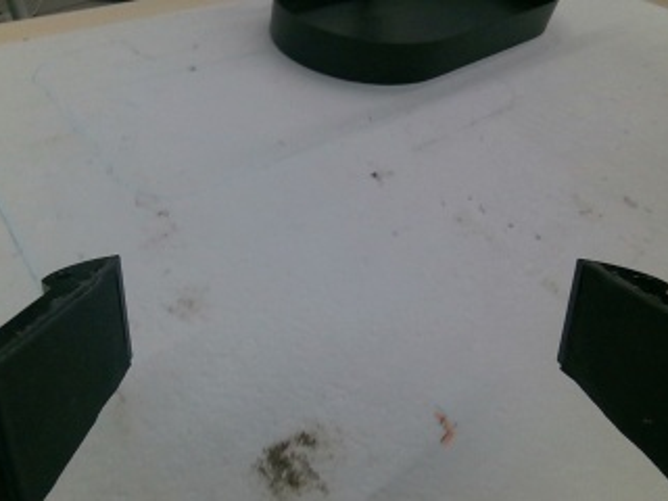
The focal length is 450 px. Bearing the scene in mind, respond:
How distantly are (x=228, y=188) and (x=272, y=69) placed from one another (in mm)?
133

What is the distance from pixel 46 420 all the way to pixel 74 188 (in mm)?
178

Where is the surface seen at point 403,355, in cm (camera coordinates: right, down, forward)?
(2.6, 4.1, 17.7)

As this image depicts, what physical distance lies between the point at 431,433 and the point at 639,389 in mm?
90

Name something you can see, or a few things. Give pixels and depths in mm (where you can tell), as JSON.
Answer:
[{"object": "mat", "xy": [295, 464], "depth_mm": 144}, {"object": "tray", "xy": [410, 40]}]

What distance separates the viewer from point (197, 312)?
175 millimetres

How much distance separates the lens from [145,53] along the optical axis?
1.013ft

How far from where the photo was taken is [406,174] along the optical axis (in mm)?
255

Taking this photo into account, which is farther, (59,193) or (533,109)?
(533,109)

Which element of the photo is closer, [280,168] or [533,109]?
[280,168]

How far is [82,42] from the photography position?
308 millimetres

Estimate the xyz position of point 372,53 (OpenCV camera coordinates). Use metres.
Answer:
(0.025, -0.131, 0.303)

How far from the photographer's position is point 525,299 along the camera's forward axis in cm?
20.7

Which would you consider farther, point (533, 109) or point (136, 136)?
point (533, 109)

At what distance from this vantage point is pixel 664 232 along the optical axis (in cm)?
25.5

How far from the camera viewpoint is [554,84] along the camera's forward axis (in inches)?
14.22

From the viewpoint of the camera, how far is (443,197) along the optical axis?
0.25m

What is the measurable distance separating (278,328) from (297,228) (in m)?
0.06
